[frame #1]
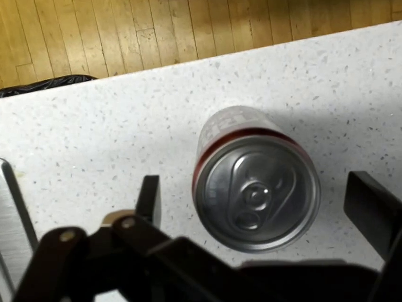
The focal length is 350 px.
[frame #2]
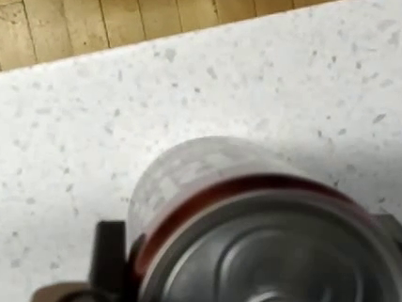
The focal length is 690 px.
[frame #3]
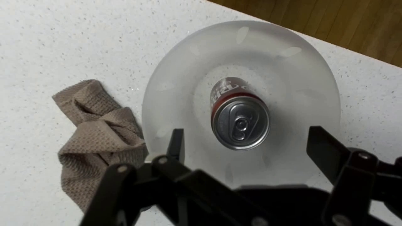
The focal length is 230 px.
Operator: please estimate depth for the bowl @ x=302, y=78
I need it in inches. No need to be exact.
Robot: Roughly 11 inches
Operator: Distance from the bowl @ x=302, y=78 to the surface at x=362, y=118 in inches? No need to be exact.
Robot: Roughly 5 inches
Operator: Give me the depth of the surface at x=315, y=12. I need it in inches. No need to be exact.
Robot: Roughly 40 inches
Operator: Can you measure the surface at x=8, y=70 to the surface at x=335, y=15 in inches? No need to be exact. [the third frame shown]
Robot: Roughly 46 inches
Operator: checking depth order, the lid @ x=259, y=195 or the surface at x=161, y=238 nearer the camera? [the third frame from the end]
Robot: The surface at x=161, y=238
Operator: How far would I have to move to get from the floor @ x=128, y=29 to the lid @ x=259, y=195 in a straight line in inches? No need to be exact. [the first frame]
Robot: Roughly 39 inches
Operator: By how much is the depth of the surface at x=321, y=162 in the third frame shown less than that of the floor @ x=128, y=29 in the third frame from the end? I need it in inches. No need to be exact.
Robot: 36 inches
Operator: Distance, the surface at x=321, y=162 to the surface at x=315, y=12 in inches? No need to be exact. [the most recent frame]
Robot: Roughly 43 inches
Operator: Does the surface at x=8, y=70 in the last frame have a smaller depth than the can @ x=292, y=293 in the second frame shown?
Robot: No
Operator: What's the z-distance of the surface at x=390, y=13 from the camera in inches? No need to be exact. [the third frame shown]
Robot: Roughly 40 inches
